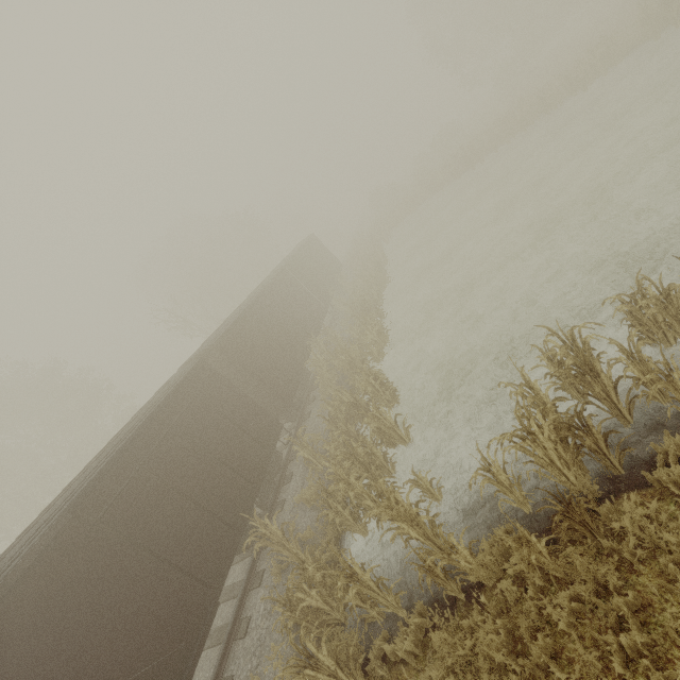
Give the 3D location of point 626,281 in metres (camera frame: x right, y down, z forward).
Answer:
(6.98, -1.44, 8.29)

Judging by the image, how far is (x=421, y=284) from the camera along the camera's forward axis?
18.7 metres

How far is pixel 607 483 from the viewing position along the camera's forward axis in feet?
17.4

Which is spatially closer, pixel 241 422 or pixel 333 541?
pixel 333 541

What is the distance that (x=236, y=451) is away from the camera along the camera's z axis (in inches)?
392

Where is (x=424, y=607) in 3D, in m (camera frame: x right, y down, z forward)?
(1.44, 4.56, 5.80)

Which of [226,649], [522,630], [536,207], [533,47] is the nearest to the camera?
[522,630]

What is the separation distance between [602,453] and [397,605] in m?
4.30

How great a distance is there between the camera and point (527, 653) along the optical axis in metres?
4.55

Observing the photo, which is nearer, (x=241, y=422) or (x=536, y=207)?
(x=241, y=422)

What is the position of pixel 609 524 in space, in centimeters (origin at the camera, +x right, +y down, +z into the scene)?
(348, 238, 439)

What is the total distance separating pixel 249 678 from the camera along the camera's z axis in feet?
22.5

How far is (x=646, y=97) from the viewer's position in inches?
574

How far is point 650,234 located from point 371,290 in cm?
1240

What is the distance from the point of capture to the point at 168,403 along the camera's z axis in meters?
9.20

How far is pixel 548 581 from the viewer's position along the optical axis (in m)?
4.93

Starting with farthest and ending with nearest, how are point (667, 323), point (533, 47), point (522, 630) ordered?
point (533, 47) > point (667, 323) > point (522, 630)

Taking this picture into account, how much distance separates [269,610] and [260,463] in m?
3.60

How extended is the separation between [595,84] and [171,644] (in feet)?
101

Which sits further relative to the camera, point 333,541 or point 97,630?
point 333,541

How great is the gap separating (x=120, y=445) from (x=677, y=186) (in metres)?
16.1

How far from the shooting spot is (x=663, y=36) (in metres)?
17.4
